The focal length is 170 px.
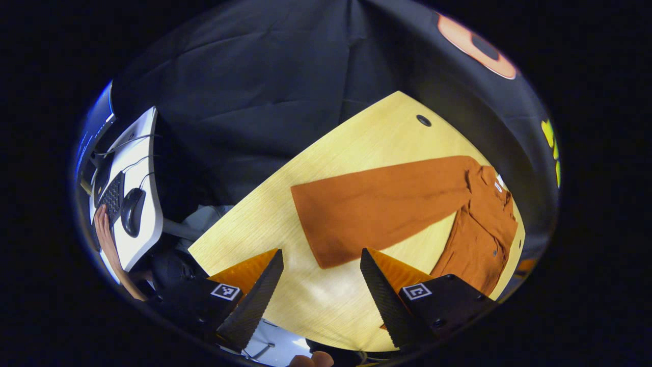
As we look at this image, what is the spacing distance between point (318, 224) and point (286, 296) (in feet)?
0.385

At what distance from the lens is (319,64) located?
0.383 m

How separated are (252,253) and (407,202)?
24.1 centimetres

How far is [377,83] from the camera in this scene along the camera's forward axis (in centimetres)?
45.8

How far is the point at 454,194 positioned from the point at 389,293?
0.297 metres

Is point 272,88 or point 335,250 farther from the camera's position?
point 272,88

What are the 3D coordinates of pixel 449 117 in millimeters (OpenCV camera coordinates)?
(432, -274, 390)

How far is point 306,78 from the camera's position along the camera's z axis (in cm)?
42.7

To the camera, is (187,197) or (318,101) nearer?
(318,101)

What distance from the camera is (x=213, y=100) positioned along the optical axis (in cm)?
38.6

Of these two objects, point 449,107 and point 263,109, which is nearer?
point 449,107

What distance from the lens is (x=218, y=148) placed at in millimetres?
641

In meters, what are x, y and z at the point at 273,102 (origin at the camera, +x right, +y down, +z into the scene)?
(-0.184, -0.346, 0.490)

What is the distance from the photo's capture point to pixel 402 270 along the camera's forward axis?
9.6 centimetres

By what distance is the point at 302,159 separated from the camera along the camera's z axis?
24.8 cm

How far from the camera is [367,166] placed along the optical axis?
25.9 cm

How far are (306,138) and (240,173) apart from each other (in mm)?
451

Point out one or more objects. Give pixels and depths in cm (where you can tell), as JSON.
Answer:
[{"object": "wooden tabletop", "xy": [351, 148], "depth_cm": 27.3}, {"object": "rust-orange jacket", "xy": [478, 224]}, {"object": "white side desk", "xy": [148, 204]}, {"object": "keyboard", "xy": [113, 196]}]
